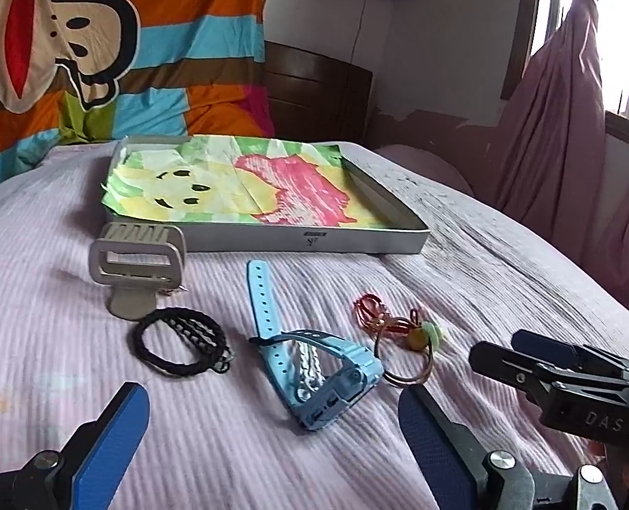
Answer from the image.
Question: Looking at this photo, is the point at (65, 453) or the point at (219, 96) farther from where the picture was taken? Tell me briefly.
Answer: The point at (219, 96), by depth.

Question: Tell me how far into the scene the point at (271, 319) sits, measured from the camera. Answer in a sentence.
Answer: Its depth is about 8.7 inches.

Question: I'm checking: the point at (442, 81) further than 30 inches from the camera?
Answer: yes

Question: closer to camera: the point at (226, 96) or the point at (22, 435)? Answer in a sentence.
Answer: It's the point at (22, 435).

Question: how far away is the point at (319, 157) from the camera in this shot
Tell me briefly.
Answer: Somewhere near 21.8 inches.

